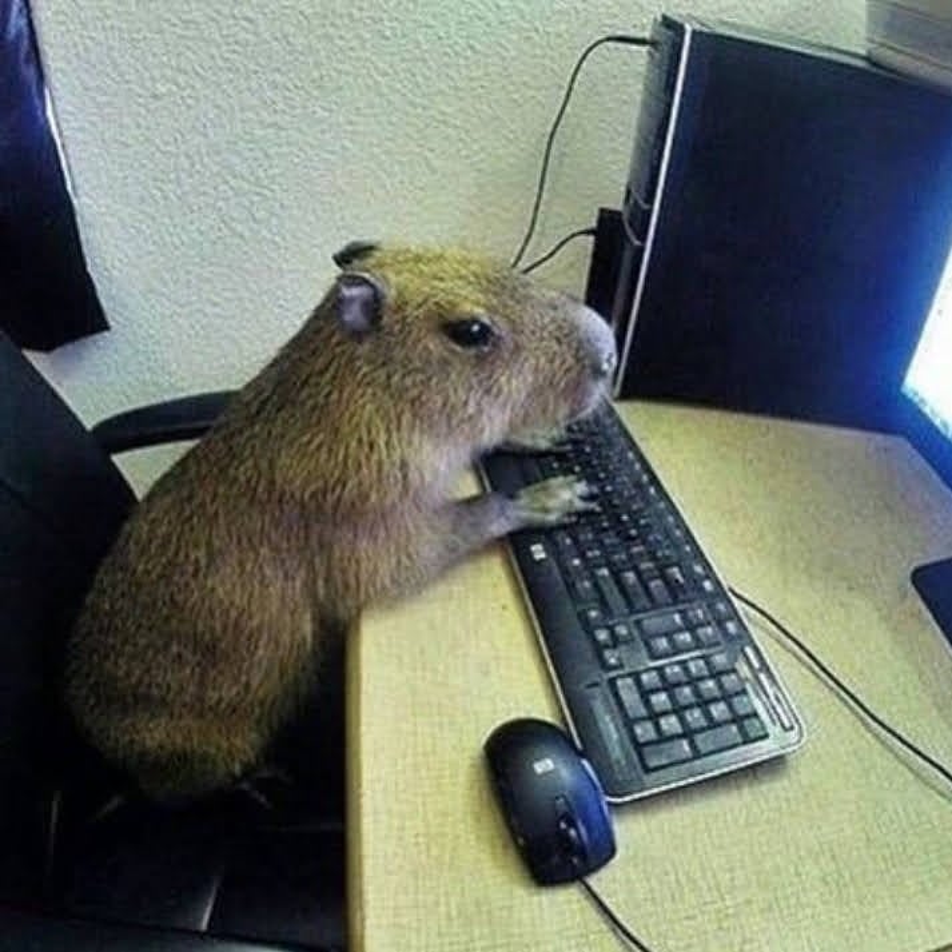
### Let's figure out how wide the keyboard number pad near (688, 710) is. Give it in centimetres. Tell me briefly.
The width across the keyboard number pad near (688, 710) works out to 6.9 cm.

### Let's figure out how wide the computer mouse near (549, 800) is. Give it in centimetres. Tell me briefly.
The width across the computer mouse near (549, 800) works out to 6.6 cm.

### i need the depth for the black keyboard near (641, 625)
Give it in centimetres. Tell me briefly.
Measured from the camera, the black keyboard near (641, 625) is 108.8 cm away.

